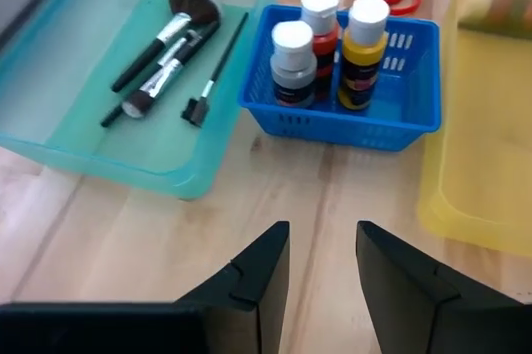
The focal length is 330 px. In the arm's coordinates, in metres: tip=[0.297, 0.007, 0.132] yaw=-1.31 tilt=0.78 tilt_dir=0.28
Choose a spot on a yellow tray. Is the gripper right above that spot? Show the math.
Yellow tray: pixel (517, 180)
Where the gripper would land: (313, 285)
Error right in the picture: about 0.178 m
Error up in the picture: about 0.084 m
Picture right, in the arm's axes = (cos(yaw), sin(yaw)) = (cos(-1.31), sin(-1.31)) = (0.258, -0.966)
Picture up, in the arm's axes = (-sin(yaw), cos(yaw)) = (0.966, 0.258)
Move = error right * picture right + error up * picture up = 0.178 * (0.258, -0.966) + 0.084 * (0.966, 0.258) = (0.127, -0.150) m
Goal = tip + move = (0.297, 0.007) + (0.127, -0.150) = (0.424, -0.143) m
Length of the move = sqrt(0.127^2 + (-0.150)^2) = 0.197 m
Lined up (within 0.02 m)? 0.197 >= 0.02, so no
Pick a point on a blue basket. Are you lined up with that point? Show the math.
Blue basket: pixel (413, 73)
Where the gripper would land: (313, 285)
Error right in the picture: about 0.098 m
Error up in the picture: about 0.186 m
Picture right, in the arm's axes = (cos(yaw), sin(yaw)) = (cos(-1.31), sin(-1.31)) = (0.258, -0.966)
Picture up, in the arm's axes = (-sin(yaw), cos(yaw)) = (0.966, 0.258)
Move = error right * picture right + error up * picture up = 0.098 * (0.258, -0.966) + 0.186 * (0.966, 0.258) = (0.205, -0.047) m
Goal = tip + move = (0.297, 0.007) + (0.205, -0.047) = (0.502, -0.040) m
Length of the move = sqrt(0.205^2 + (-0.047)^2) = 0.210 m
Lined up (within 0.02 m)? 0.210 >= 0.02, so no
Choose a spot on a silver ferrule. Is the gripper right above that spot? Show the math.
Silver ferrule: pixel (182, 19)
Where the gripper would land: (313, 285)
Error right in the picture: about -0.134 m
Error up in the picture: about 0.274 m
Picture right, in the arm's axes = (cos(yaw), sin(yaw)) = (cos(-1.31), sin(-1.31)) = (0.258, -0.966)
Picture up, in the arm's axes = (-sin(yaw), cos(yaw)) = (0.966, 0.258)
Move = error right * picture right + error up * picture up = -0.134 * (0.258, -0.966) + 0.274 * (0.966, 0.258) = (0.230, 0.200) m
Goal = tip + move = (0.297, 0.007) + (0.230, 0.200) = (0.527, 0.207) m
Length of the move = sqrt(0.230^2 + 0.200^2) = 0.305 m
Lined up (within 0.02 m)? 0.305 >= 0.02, so no
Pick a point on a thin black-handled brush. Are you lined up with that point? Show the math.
Thin black-handled brush: pixel (195, 112)
Where the gripper would land: (313, 285)
Error right in the picture: about -0.105 m
Error up in the picture: about 0.153 m
Picture right, in the arm's axes = (cos(yaw), sin(yaw)) = (cos(-1.31), sin(-1.31)) = (0.258, -0.966)
Picture up, in the arm's axes = (-sin(yaw), cos(yaw)) = (0.966, 0.258)
Move = error right * picture right + error up * picture up = -0.105 * (0.258, -0.966) + 0.153 * (0.966, 0.258) = (0.121, 0.141) m
Goal = tip + move = (0.297, 0.007) + (0.121, 0.141) = (0.418, 0.148) m
Length of the move = sqrt(0.121^2 + 0.141^2) = 0.186 m
Lined up (within 0.02 m)? 0.186 >= 0.02, so no
